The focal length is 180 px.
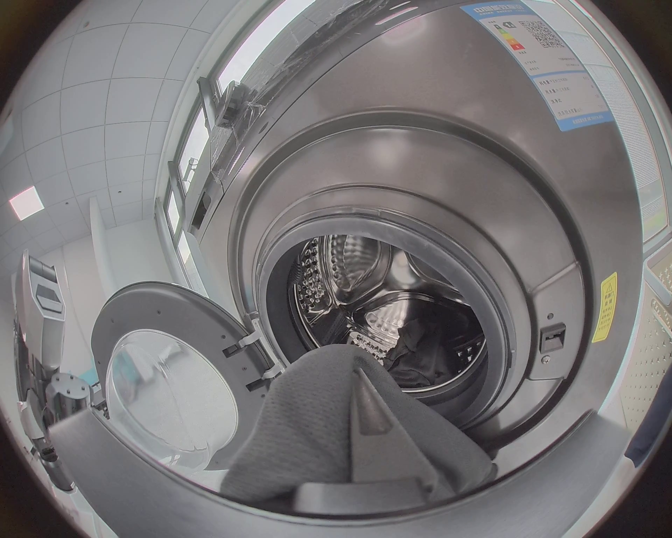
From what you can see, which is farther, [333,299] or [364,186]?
[333,299]

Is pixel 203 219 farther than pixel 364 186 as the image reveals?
Yes

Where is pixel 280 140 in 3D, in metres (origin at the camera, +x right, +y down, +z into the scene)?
(-0.051, -0.117, 0.143)

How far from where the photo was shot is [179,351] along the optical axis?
232 millimetres

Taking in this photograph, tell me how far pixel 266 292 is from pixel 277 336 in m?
0.086

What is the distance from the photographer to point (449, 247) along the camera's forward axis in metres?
0.109

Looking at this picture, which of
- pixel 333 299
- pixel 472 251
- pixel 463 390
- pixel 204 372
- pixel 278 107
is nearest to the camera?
pixel 472 251

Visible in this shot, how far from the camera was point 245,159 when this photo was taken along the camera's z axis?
17.1cm

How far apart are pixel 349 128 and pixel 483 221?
0.112 m

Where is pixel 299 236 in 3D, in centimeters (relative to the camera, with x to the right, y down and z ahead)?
(-3.6, -3.1, 17.2)

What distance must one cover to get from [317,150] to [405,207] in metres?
0.086

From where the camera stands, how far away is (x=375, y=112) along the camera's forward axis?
0.098 meters

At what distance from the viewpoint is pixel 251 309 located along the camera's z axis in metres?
0.296

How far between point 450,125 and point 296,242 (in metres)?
0.156

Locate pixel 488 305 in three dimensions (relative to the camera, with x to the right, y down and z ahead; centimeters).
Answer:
(10.5, 2.6, 10.2)

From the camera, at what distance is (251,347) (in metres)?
0.288

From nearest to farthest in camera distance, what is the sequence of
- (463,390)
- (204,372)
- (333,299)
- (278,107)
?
1. (278,107)
2. (463,390)
3. (204,372)
4. (333,299)

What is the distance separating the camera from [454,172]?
9.3 centimetres

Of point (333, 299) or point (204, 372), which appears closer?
point (204, 372)

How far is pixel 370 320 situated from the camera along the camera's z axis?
0.525 metres

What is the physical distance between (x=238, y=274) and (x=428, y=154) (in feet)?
0.967

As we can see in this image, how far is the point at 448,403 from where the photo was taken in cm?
18.1

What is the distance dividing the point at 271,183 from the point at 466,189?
17.4 centimetres
